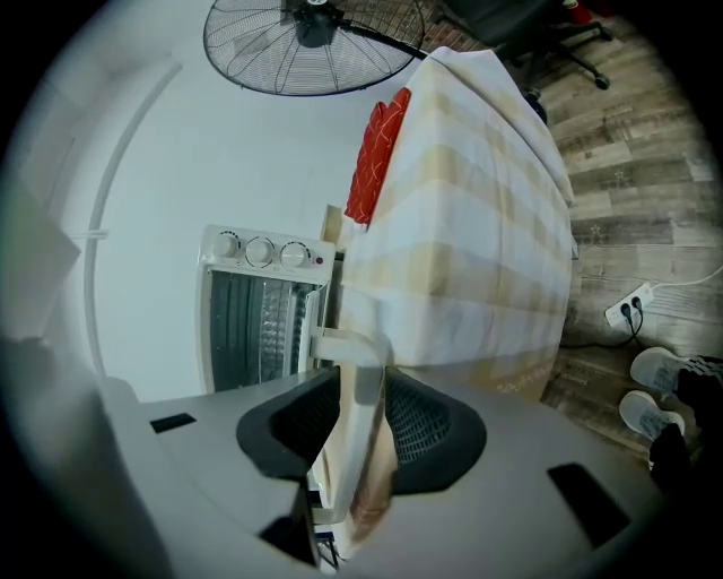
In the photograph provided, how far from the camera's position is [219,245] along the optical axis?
232mm

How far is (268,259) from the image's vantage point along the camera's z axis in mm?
264

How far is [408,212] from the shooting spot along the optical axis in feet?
0.378

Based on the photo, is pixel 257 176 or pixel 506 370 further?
pixel 257 176

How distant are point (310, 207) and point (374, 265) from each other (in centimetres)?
58.0

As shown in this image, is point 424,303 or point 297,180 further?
point 297,180

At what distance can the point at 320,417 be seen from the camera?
7.9cm

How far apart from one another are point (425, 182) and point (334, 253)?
0.226 m

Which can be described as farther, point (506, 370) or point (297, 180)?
point (297, 180)

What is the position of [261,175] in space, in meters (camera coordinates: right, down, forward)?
(-0.400, -0.440, 0.557)

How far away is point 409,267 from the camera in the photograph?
10.7 cm

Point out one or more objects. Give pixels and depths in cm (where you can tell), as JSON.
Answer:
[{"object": "white box-shaped toaster oven", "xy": [244, 329]}, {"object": "pale checked cloth", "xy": [476, 249], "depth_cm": 9.4}, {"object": "white bar handle", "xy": [355, 351]}, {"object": "red quilted oven mitt", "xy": [372, 157], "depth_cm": 17.2}]

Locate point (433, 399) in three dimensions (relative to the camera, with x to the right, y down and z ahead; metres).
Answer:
(0.032, 0.051, 0.064)

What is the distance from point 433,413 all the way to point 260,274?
0.987ft

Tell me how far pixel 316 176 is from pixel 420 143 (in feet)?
2.159

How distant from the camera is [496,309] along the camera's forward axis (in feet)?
0.330

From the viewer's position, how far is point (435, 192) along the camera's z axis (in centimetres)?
8.9

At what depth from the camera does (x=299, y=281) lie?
0.957ft
